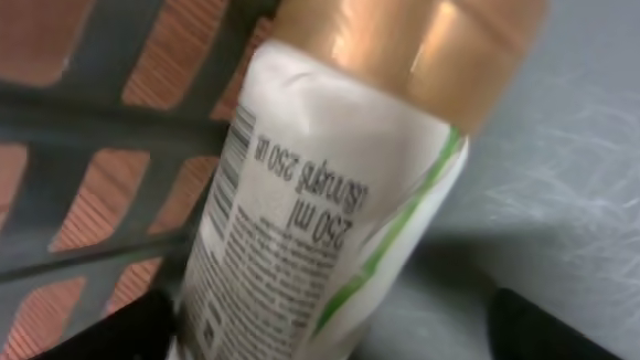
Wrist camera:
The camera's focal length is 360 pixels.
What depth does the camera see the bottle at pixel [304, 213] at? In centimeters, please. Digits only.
6.6
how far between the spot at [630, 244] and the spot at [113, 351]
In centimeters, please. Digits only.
11.7
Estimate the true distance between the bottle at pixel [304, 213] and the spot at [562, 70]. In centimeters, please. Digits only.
7.3
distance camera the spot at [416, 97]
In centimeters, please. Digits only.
6.3
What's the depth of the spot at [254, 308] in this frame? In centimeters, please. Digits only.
7.3
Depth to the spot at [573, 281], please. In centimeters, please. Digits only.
8.8
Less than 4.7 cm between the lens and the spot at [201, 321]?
nope
